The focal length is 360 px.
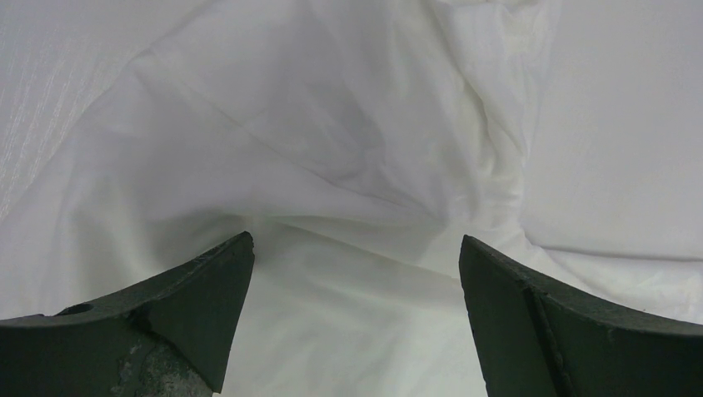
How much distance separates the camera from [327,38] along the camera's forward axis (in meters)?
0.147

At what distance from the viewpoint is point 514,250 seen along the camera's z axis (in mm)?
196

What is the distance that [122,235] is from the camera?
14.1 centimetres

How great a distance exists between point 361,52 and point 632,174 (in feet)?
0.594

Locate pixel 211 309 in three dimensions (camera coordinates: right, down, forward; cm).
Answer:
(-4.2, 3.3, 10.7)

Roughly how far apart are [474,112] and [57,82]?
0.551 feet

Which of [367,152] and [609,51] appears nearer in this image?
[367,152]

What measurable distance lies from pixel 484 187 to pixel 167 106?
0.148m

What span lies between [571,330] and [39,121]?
0.172 meters

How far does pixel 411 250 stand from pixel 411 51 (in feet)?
0.304

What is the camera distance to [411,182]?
0.170 metres

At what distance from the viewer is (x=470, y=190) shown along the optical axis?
18.1 centimetres

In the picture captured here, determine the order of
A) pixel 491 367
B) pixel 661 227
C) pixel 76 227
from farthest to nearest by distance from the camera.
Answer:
pixel 661 227, pixel 76 227, pixel 491 367

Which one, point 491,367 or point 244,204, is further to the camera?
point 244,204

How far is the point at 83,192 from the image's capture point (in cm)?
13.5

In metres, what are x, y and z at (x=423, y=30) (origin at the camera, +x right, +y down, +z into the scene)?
(0.032, -0.074, 0.157)

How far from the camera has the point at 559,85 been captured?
0.183m

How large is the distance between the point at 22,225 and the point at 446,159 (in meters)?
0.173

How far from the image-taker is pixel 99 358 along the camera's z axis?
0.061m

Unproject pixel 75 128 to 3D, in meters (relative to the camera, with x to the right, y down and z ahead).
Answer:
(-0.099, -0.025, 0.130)

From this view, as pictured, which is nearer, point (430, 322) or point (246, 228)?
point (246, 228)

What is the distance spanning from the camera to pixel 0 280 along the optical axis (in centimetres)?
13.3

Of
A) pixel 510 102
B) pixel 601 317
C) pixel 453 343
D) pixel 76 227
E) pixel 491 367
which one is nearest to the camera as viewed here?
pixel 601 317
